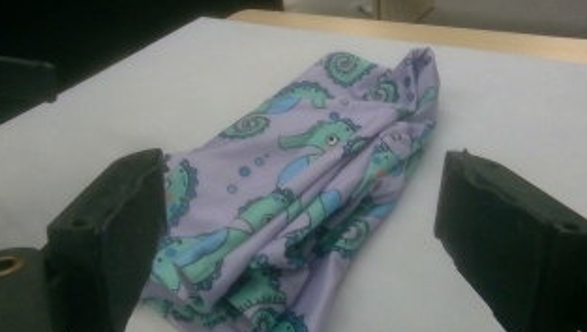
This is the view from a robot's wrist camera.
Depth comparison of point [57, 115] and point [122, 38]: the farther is point [122, 38].
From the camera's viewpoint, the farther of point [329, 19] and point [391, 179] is point [329, 19].
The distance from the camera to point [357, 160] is eleven inches.
